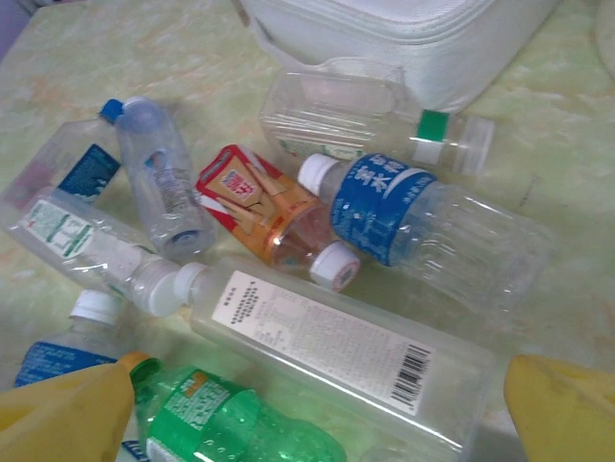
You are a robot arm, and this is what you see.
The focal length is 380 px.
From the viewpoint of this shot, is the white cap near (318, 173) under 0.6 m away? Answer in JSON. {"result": true}
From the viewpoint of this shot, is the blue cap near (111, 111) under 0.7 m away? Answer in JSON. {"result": true}
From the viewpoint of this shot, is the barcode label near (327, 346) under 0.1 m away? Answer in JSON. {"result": false}
